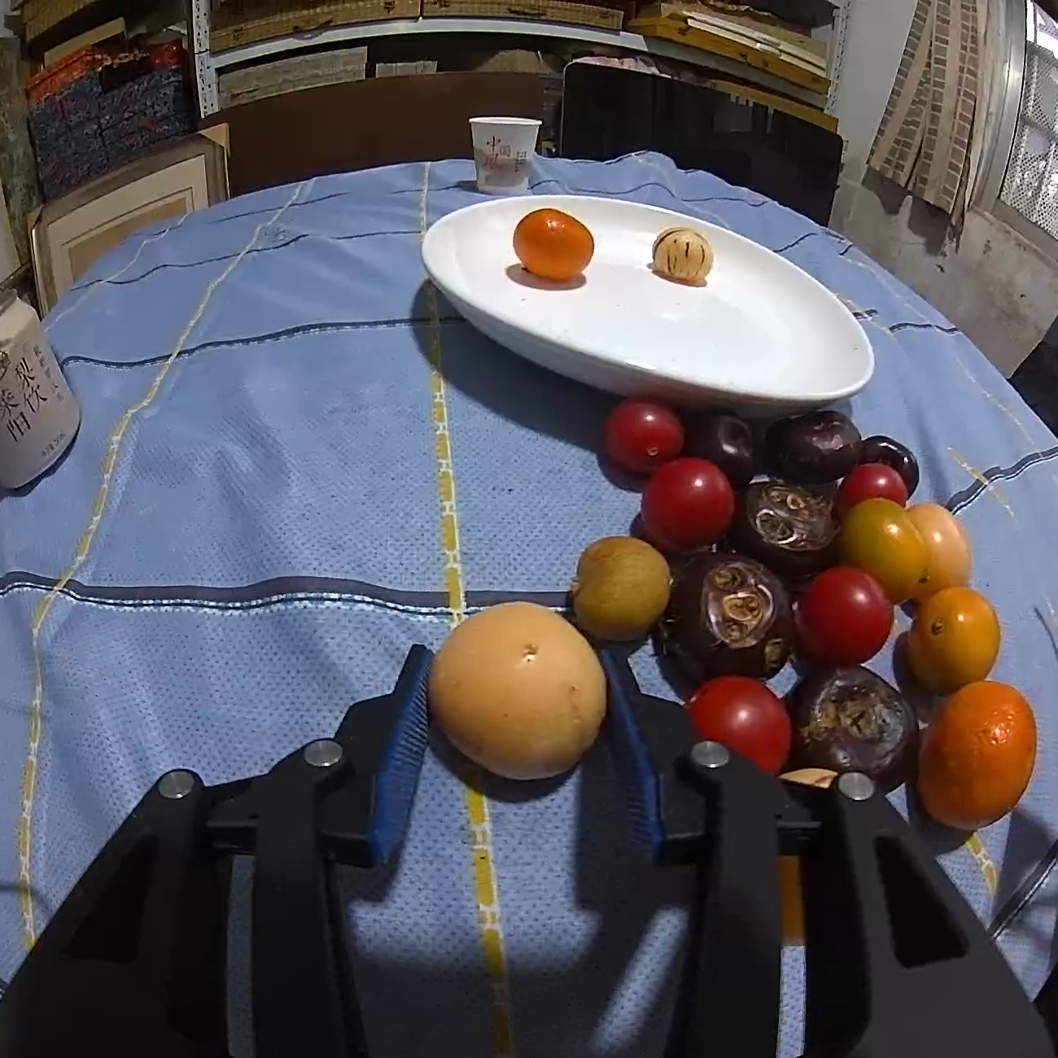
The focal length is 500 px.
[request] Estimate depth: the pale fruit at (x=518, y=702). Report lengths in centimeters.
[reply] approximately 9.5 cm
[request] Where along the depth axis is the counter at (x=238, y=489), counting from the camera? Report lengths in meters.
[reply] approximately 0.165 m
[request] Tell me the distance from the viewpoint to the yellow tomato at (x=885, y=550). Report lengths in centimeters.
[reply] approximately 12.8 cm
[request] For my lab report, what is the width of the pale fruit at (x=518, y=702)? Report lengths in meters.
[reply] approximately 0.040 m
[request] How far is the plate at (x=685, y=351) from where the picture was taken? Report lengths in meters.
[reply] approximately 0.228 m
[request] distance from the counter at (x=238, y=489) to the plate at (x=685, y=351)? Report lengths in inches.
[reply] approximately 8.3 in
